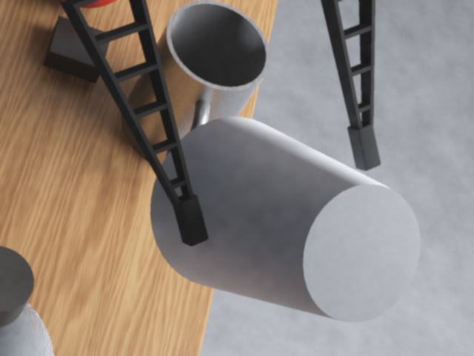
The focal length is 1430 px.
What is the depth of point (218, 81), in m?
1.041
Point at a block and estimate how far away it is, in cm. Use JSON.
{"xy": [71, 52], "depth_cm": 102.7}
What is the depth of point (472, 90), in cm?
224.0
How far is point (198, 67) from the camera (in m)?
1.042
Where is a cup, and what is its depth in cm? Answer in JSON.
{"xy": [288, 224], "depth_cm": 58.0}
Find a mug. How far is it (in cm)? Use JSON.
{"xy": [210, 56], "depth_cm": 102.9}
